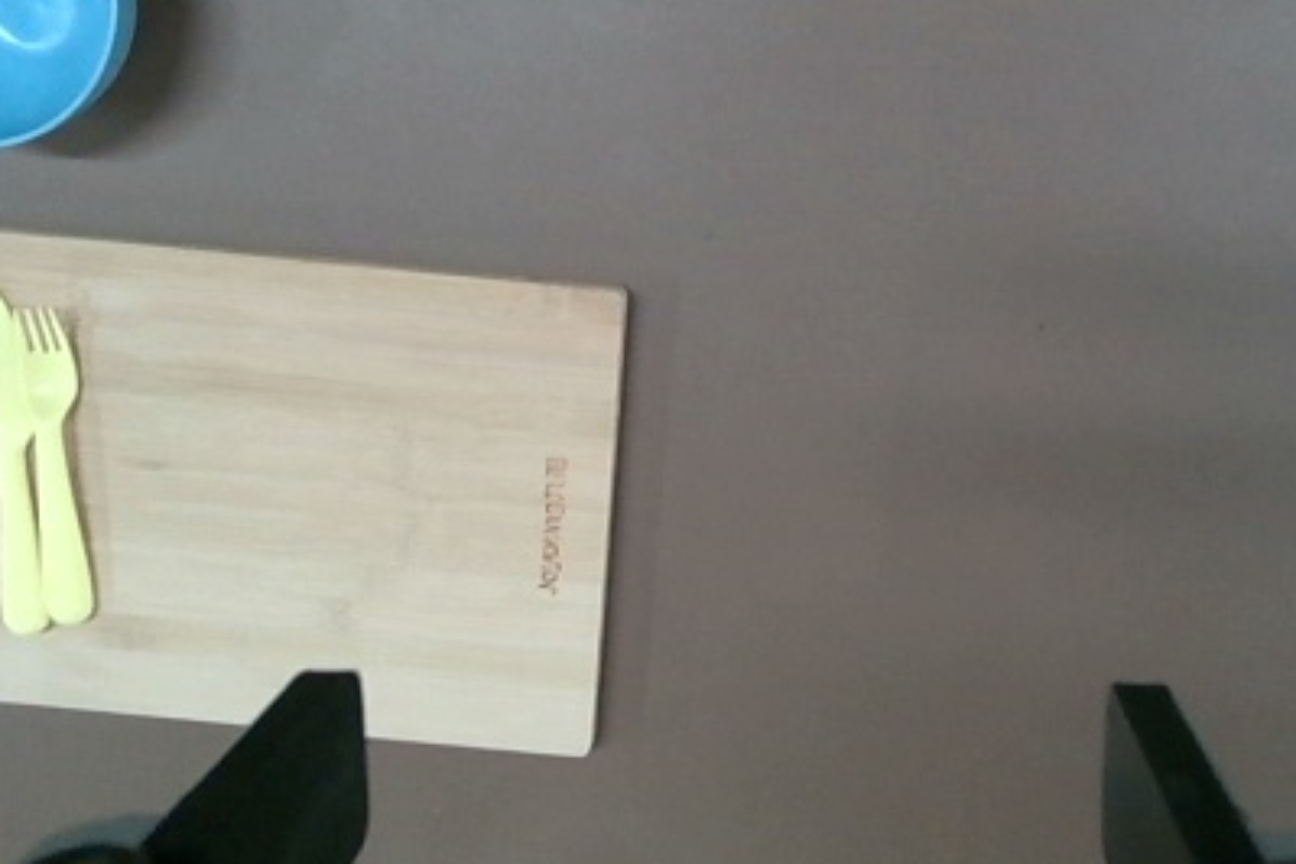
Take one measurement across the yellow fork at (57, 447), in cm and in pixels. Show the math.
Physical size: about 15.4 cm
Edges: (45, 311), (73, 622)
Size in pixels = sqrt((73 - 45)^2 + (622 - 311)^2) = 312 px
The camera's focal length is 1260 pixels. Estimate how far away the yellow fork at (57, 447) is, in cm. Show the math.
Distance from the camera = focal length * physical size / size in pixels = 1260 * 15.4 / 312 = 62.2 cm
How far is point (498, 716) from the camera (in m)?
0.631
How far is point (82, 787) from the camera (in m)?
0.645
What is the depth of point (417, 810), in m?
0.649
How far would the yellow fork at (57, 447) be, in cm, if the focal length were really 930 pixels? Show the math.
Distance from the camera = focal length * physical size / size in pixels = 930 * 15.4 / 312 = 45.9 cm
